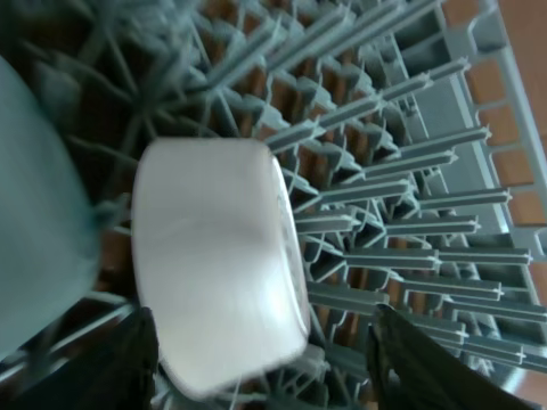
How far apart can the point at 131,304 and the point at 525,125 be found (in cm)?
32.4

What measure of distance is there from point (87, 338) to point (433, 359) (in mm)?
187

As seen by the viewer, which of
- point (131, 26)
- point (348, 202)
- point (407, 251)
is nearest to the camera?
point (131, 26)

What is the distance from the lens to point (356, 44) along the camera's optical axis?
317mm

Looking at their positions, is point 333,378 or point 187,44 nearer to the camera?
point 187,44

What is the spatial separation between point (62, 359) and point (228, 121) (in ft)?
0.57

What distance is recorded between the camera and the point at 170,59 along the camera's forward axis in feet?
0.77

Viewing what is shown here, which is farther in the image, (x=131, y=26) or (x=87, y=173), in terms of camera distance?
(x=131, y=26)

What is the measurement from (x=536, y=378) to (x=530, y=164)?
0.36 metres

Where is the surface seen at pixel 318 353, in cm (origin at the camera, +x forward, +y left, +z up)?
(27.0, -3.2, -10.8)

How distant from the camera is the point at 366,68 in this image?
330 mm

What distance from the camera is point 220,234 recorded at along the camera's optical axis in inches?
5.07

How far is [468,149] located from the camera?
0.34m

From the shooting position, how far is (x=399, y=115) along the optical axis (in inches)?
13.62

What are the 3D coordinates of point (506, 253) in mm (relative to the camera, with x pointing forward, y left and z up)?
(306, -188, -39)

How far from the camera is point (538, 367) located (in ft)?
1.06

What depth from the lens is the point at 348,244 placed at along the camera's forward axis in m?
0.30
